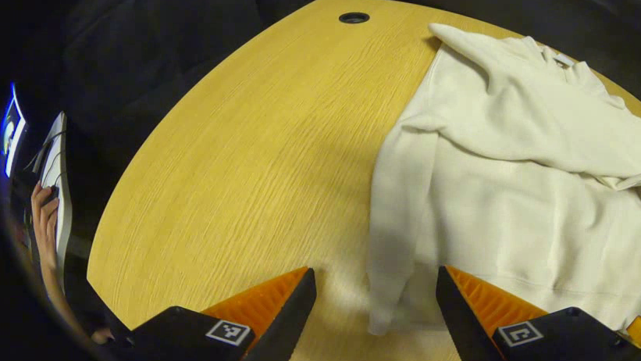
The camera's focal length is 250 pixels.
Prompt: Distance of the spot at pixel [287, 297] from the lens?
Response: I'd say 11 centimeters.

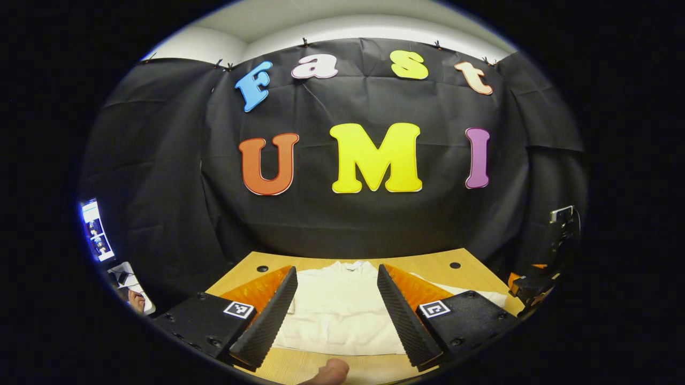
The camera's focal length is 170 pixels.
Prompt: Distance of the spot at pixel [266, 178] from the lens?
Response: I'd say 70 centimeters.

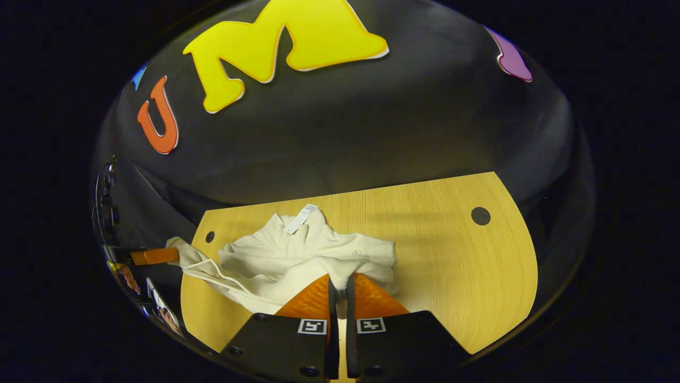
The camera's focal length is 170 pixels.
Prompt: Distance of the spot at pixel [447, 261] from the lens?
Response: I'd say 27 centimeters.

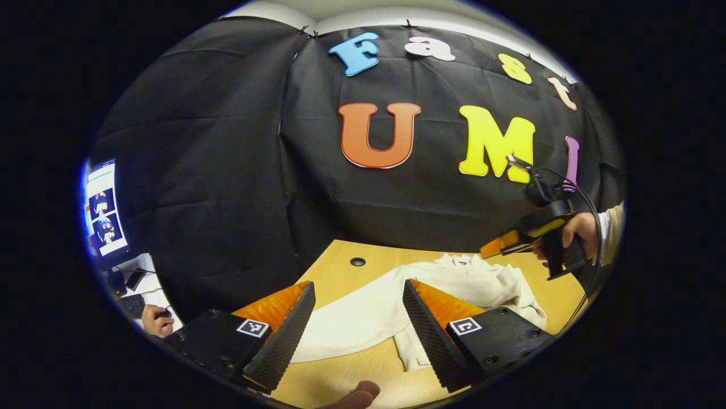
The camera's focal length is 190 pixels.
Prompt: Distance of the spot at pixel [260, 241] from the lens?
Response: I'd say 68 centimeters.

